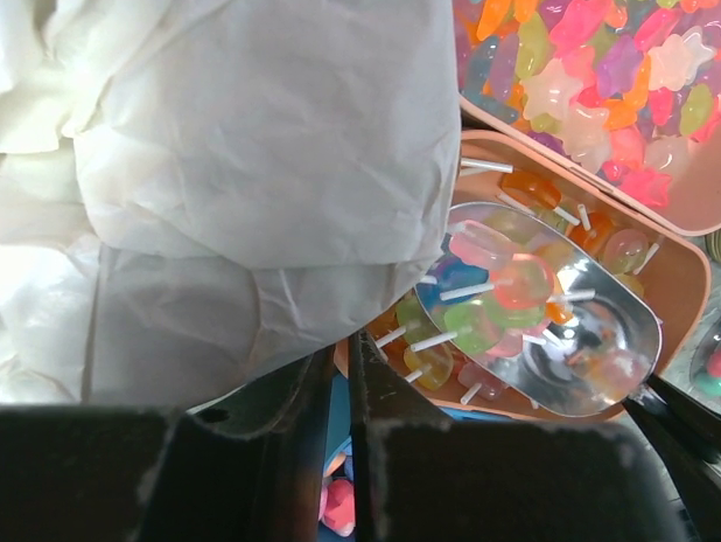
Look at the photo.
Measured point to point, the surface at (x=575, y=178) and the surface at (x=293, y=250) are 136mm apart.
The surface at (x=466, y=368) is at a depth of 207mm.
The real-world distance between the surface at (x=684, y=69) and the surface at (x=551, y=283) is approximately 108mm.
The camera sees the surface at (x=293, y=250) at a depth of 62mm.
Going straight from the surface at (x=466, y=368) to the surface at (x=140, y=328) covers 170mm.
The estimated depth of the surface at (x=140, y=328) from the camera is 60mm.
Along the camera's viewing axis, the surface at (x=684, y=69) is 190mm out.
